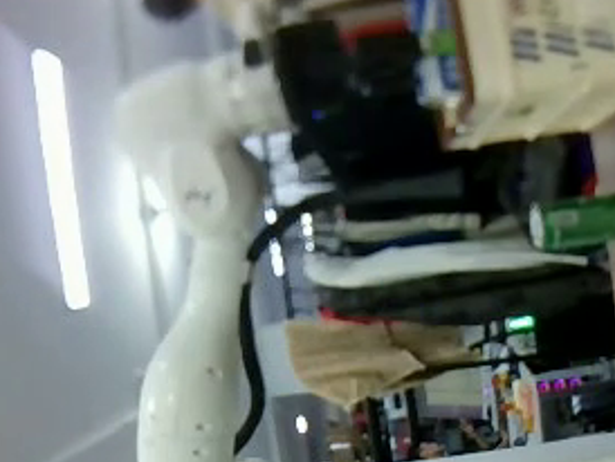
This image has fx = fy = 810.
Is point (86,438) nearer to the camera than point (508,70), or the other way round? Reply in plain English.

Between point (508,70) and point (86,438), the one that comes first in depth is point (508,70).

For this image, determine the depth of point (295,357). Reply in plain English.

The depth of point (295,357) is 199 centimetres.

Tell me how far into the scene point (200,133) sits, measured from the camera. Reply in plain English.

From the viewpoint of this photo, point (200,133) is 80 centimetres away.

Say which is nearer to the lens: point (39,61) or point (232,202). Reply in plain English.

Between point (39,61) and point (232,202), the one more in the foreground is point (232,202).

